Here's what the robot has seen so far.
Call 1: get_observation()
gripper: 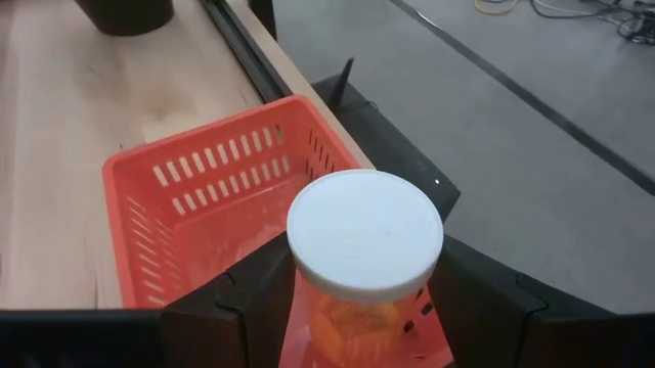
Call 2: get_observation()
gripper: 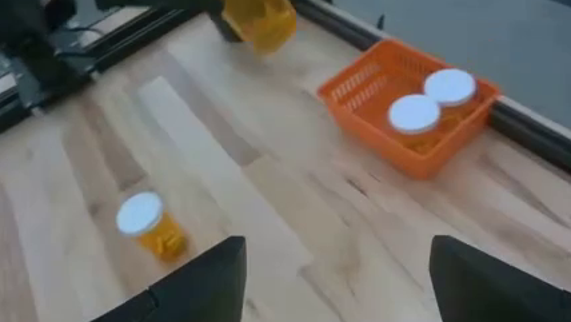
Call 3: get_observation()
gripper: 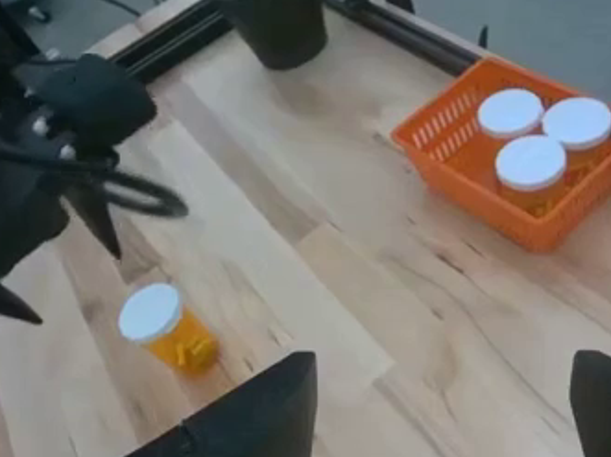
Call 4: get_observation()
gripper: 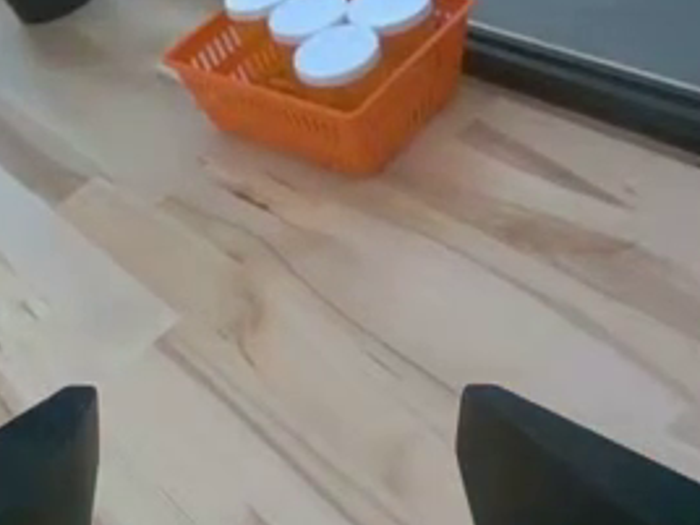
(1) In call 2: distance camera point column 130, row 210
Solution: About 418 mm.
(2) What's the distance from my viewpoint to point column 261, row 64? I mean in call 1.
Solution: About 278 mm.
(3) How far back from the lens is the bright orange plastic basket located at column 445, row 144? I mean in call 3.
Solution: About 486 mm.
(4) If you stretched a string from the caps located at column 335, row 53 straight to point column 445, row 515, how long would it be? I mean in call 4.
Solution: About 237 mm.
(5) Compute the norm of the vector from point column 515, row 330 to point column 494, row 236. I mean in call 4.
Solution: About 58 mm.
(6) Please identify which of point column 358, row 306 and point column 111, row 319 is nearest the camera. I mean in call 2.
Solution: Point column 111, row 319.
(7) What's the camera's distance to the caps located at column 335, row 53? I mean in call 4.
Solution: About 445 mm.
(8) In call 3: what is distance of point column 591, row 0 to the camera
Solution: About 1917 mm.
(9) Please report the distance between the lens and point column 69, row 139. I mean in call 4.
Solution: About 568 mm.
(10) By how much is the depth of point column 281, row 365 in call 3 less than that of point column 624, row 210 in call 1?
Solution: 1106 mm.
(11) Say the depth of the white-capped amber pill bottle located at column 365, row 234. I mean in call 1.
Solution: About 89 mm.
